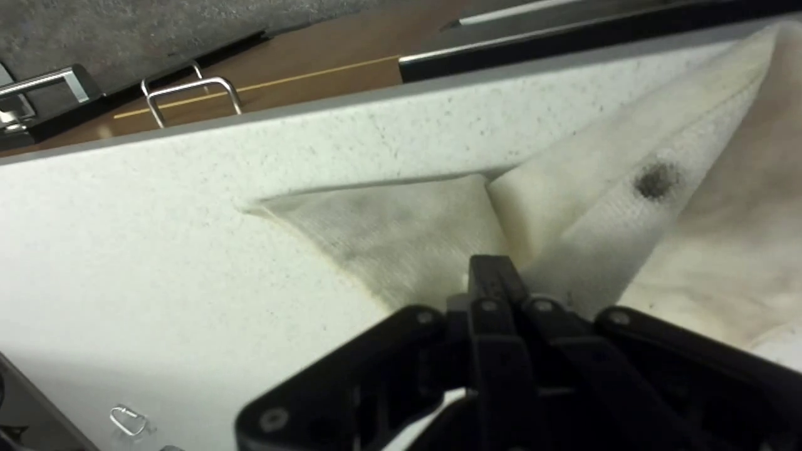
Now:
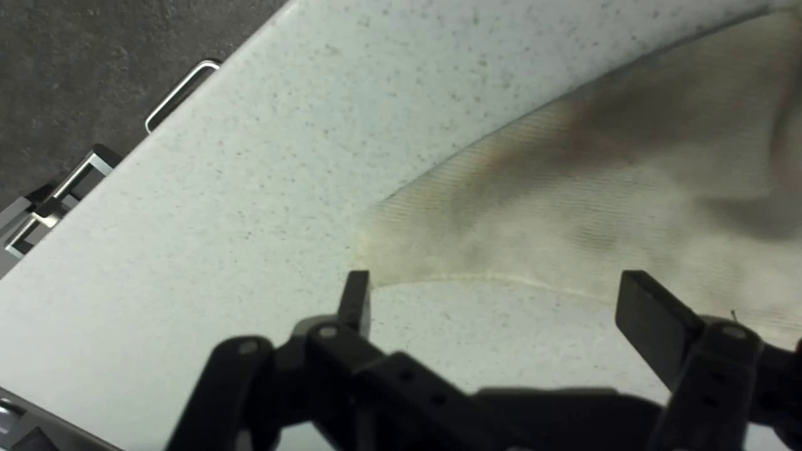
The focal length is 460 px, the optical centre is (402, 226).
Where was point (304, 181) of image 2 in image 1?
[258, 206]
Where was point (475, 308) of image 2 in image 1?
[342, 328]
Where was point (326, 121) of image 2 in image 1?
[287, 180]
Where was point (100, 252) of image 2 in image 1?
[75, 188]
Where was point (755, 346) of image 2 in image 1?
on the gripper
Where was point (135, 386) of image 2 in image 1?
[40, 296]
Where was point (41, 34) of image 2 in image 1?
out of view
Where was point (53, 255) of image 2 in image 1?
[31, 175]
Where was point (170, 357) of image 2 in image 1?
[88, 284]
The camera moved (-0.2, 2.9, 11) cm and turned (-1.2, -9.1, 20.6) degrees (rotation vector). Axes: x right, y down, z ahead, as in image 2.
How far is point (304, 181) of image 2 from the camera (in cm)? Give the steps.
Same point in image 1: (258, 206)
Lens distortion: small
With the camera's turn undone = (258, 206) rotated by (1.2, 9.1, -20.6) degrees = (334, 235)
Parallax in y = 235 - 181 = 54 px
Pixels from centre = 235 - 226 = 9 px
Depth = (focal length * move down - pixels from centre * move ahead) / parallax = (460 * 2.9 - 9 * 11) / 54 = (1334 - 99) / 54 = 1235 / 54 = 22.9 cm
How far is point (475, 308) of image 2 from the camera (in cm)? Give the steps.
Same point in image 1: (342, 328)
Lens distortion: small
With the camera's turn undone = (342, 328) rotated by (1.2, 9.1, -20.6) degrees = (452, 319)
Parallax in x = 452 - 475 = -23 px
Pixels from centre = 452 - 402 = 50 px
Depth = (focal length * move right - pixels from centre * move ahead) / parallax = (460 * (-0.2) - 50 * 11) / (-23) = (-92 - 550) / (-23) = -642 / (-23) = 27.9 cm
